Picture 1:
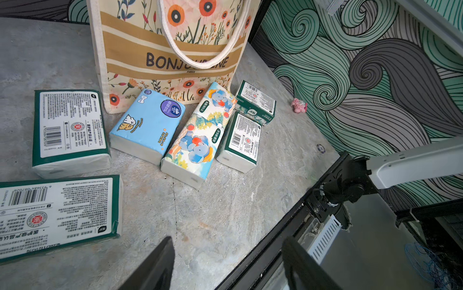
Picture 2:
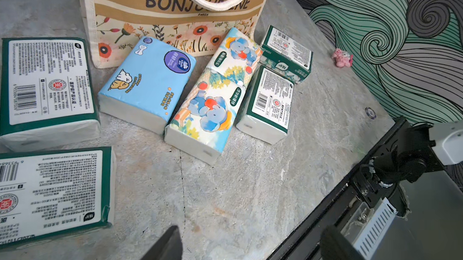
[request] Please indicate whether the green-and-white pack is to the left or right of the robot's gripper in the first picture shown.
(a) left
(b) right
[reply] (a) left
